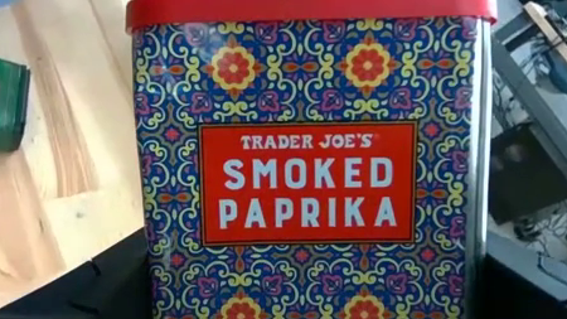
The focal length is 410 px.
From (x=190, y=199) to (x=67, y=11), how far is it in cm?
36.5

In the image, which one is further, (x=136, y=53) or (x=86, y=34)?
(x=86, y=34)

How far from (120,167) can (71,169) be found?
0.036 meters

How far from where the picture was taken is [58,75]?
1.060ft

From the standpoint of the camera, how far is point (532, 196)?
252.5 cm

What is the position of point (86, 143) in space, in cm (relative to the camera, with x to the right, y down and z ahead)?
(-15.0, -1.2, 30.9)

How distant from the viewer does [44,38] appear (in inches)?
13.05

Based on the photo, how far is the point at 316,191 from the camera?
0.072 metres

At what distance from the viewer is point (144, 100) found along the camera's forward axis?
70 mm

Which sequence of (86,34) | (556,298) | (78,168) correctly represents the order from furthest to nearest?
(86,34) > (78,168) > (556,298)

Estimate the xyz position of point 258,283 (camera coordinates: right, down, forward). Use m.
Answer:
(-0.004, 0.022, 0.073)

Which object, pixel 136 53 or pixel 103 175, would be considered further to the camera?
pixel 103 175

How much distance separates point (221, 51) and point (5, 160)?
0.265 metres

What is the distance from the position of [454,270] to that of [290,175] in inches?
1.31

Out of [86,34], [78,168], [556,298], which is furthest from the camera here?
[86,34]

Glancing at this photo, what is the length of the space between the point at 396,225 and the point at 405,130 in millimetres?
16

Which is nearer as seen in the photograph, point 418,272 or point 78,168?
point 418,272

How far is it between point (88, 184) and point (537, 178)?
9.047 feet

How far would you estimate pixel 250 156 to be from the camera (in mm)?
71

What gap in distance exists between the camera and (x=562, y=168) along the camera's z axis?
2416 mm

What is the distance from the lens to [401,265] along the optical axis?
0.239 feet

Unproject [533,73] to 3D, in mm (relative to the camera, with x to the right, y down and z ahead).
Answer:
(1873, -642, 3114)

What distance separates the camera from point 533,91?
2684 millimetres
